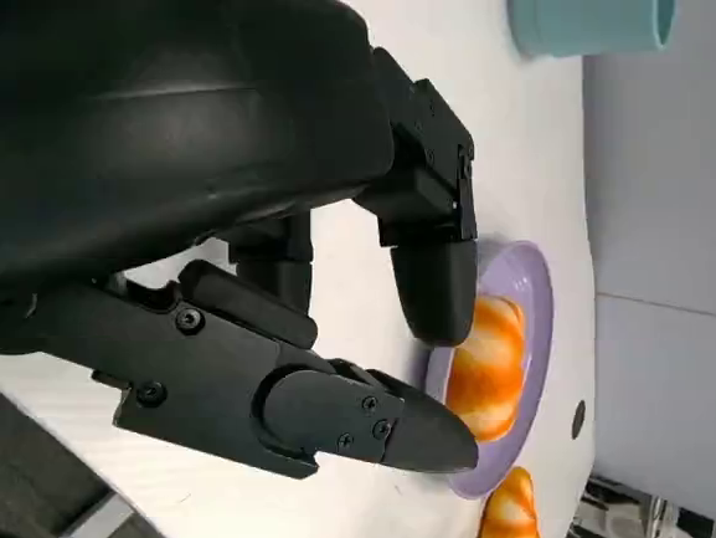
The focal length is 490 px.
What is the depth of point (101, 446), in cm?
16.2
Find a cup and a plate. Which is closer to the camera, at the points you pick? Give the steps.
Cup: at (556, 27), depth ≈ 32.0 cm
Plate: at (511, 270), depth ≈ 39.0 cm
Depths: 32.0 < 39.0
Answer: cup
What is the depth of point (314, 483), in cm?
25.4
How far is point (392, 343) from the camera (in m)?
0.291
